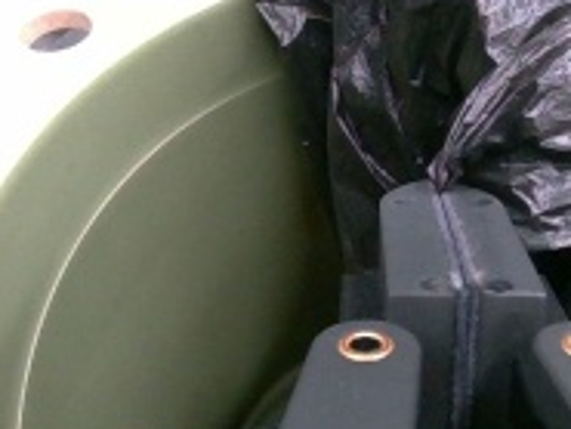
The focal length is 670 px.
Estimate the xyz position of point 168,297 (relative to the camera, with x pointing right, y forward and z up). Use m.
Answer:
(-0.033, 0.200, -0.024)

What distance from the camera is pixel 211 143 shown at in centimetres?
19.4

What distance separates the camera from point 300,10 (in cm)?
16.9

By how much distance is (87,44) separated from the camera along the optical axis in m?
0.47

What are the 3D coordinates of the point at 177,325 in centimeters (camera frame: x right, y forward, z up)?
(-3.1, 20.6, -3.3)

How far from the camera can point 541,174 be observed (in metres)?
0.10

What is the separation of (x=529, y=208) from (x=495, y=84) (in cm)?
2.1

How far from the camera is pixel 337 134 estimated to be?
0.15 m

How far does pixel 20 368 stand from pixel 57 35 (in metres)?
0.38

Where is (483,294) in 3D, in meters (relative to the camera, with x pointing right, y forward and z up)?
(0.024, 0.079, -0.010)

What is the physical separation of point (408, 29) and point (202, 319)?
119mm

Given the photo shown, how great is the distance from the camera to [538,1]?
0.385 feet

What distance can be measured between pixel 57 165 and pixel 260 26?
6.7 cm

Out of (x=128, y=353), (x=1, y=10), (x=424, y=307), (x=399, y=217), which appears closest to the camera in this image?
(x=424, y=307)

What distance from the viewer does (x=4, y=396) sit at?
0.14 metres

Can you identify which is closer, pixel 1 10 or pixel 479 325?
pixel 479 325

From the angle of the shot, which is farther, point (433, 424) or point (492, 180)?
point (492, 180)

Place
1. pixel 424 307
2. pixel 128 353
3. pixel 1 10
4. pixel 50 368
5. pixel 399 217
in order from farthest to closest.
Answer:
pixel 1 10
pixel 128 353
pixel 50 368
pixel 399 217
pixel 424 307

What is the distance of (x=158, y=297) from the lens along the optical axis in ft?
0.64

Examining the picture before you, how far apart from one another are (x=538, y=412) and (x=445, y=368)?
15mm

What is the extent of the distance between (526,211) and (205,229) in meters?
0.12

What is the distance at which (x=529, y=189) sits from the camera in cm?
10.3
